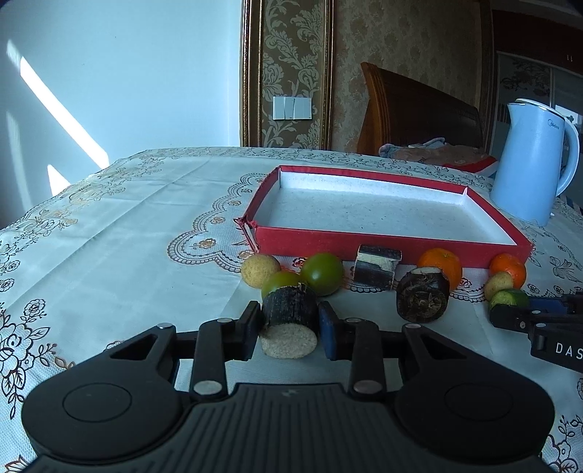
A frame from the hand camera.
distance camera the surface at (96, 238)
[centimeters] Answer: 26.8 centimeters
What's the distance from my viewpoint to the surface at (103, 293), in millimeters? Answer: 193 millimeters
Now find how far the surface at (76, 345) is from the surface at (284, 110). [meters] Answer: 0.982 meters
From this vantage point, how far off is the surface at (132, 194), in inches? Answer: 15.3 inches
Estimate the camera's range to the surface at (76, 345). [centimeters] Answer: 14.1 centimeters
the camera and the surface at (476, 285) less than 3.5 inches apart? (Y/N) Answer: N
